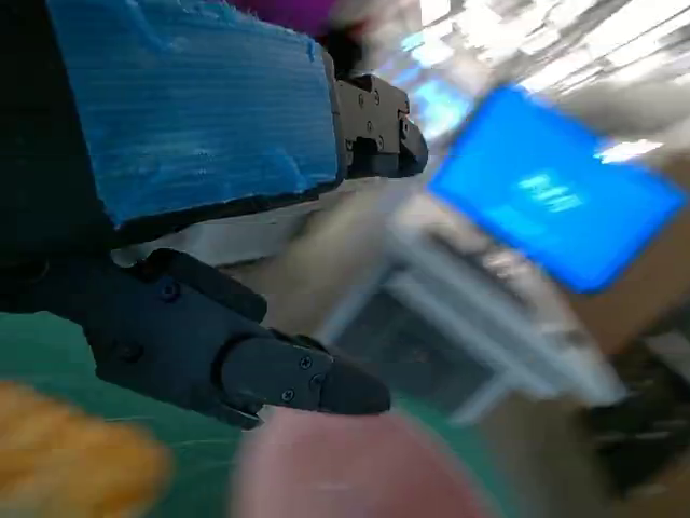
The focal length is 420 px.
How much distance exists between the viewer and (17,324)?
0.289 meters

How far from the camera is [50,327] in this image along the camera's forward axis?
0.302m

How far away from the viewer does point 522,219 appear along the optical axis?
3.789 feet

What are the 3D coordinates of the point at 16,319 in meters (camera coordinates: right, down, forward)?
(-0.227, 0.040, 0.290)

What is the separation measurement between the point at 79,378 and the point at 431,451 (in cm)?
25.9

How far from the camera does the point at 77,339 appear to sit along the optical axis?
308mm

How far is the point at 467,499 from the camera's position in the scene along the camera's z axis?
30.1cm

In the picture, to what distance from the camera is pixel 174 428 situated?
0.301 meters

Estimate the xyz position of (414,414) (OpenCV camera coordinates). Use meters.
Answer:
(0.087, 0.189, 0.520)

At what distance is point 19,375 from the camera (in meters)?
0.263

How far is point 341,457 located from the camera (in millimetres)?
310

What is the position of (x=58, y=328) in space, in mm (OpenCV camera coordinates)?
(-208, 49, 305)

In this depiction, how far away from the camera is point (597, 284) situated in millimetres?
1149
